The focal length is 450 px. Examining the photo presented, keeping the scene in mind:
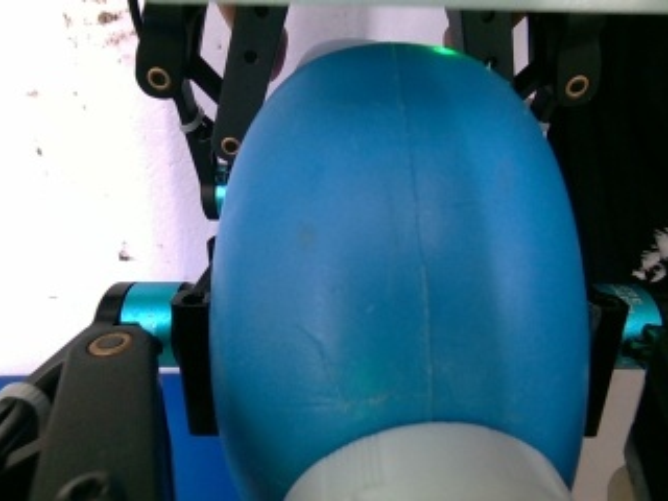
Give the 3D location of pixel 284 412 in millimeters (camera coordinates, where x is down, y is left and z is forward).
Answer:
(22, 7, 63)

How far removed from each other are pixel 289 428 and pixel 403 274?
0.027 m

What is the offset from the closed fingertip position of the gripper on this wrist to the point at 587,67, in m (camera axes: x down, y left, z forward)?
(-0.058, -0.060, 0.011)

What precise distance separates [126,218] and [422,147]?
0.830ft

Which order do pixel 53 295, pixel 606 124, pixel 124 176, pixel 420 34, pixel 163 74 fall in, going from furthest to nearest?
pixel 606 124 > pixel 53 295 > pixel 124 176 > pixel 420 34 > pixel 163 74

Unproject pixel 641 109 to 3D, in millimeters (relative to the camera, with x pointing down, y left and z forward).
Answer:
(-98, -213, 309)

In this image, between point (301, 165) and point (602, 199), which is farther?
point (602, 199)

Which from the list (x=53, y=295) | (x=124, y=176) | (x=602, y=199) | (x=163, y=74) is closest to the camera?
(x=163, y=74)

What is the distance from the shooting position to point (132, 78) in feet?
0.821

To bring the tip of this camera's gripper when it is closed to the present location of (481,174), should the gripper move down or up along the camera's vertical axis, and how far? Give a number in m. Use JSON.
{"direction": "up", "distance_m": 0.019}

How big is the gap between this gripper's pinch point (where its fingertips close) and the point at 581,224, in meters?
0.312

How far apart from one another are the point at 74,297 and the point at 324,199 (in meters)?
0.287

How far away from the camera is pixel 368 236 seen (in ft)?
0.210

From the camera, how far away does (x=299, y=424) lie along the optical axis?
62 mm

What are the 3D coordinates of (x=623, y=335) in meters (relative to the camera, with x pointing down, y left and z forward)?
(0.016, -0.054, 0.084)

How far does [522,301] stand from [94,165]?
0.883 feet

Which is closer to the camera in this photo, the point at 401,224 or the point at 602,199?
the point at 401,224

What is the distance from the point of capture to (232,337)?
0.068 metres

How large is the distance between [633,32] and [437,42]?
0.464 ft

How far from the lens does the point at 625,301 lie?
87 mm

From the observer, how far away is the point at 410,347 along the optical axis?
0.202 ft

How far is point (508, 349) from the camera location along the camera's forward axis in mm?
62

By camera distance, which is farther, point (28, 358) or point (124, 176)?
point (28, 358)

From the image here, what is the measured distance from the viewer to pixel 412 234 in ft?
0.210

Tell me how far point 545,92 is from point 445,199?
3.57 inches

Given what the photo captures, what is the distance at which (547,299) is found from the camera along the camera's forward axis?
0.215 feet

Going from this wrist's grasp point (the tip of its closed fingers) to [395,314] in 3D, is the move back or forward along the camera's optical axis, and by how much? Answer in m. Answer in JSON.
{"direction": "back", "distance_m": 0.051}
